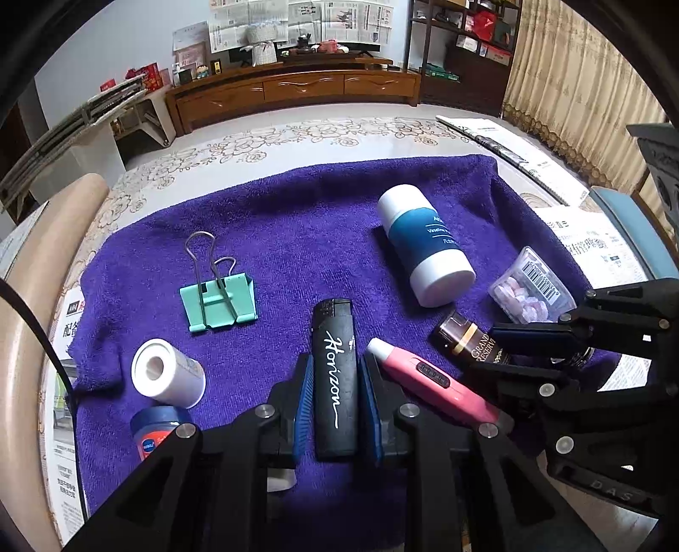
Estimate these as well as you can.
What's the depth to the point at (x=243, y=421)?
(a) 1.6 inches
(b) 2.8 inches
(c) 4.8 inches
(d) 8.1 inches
(b) 2.8 inches
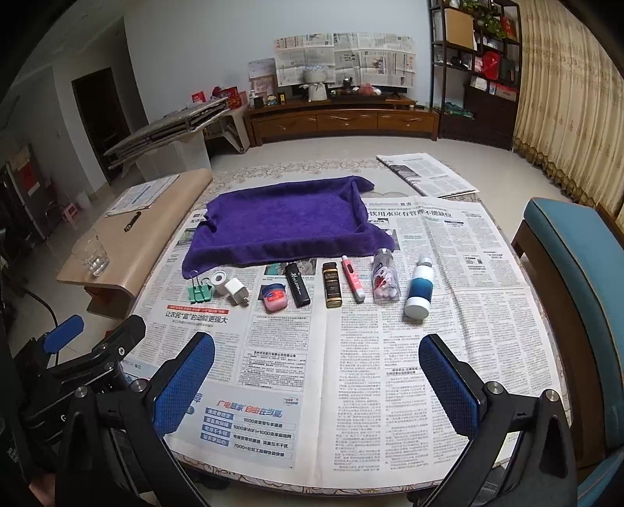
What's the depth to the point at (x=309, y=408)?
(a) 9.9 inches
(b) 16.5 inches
(a) 9.9 inches
